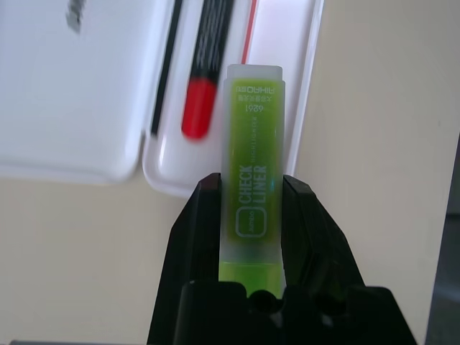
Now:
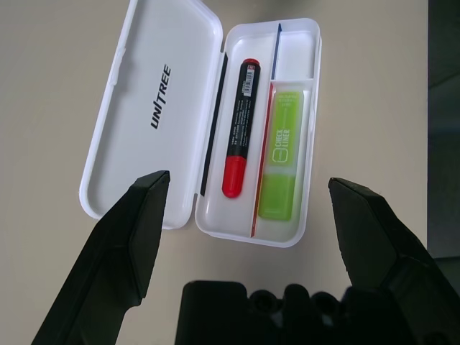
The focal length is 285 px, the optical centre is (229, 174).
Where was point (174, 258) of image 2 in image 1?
[117, 217]
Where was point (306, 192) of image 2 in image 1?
[296, 138]
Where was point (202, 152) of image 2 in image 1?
[154, 75]
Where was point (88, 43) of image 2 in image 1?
out of view
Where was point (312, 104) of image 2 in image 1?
[315, 10]
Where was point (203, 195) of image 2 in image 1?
[154, 135]
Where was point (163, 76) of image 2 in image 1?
out of view
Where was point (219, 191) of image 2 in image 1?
[178, 131]
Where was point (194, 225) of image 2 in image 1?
[143, 175]
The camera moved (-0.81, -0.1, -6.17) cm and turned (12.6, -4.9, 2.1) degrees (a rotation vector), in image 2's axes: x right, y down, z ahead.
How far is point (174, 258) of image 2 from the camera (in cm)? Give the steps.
Match in image 1: (117, 217)
Lens distortion: small
Corrected for the turn = (117, 217) rotated by (-12.6, 4.9, -2.1) degrees = (141, 286)
Disparity in x = 141 − 174 = -33 px
Pixels from centre = 141 − 229 = -88 px
Depth = (focal length × move right − pixels from centre × move ahead) / disparity = (285 × (-0.81) − (-88) × (-6.17)) / (-33) = (-230.85 − 542.96) / (-33) = -773.81 / (-33) = 23.4 cm
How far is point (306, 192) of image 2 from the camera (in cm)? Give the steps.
Match in image 1: (296, 138)
Lens distortion: small
Corrected for the turn = (296, 138) rotated by (-12.6, 4.9, -2.1) degrees = (322, 198)
Disparity in x = 322 − 306 = 16 px
Pixels from centre = 322 − 229 = 93 px
Depth = (focal length × move right − pixels from centre × move ahead) / disparity = (285 × (-0.81) − 93 × (-6.17)) / 16 = (-230.85 − (-573.81)) / 16 = 342.96 / 16 = 21.4 cm
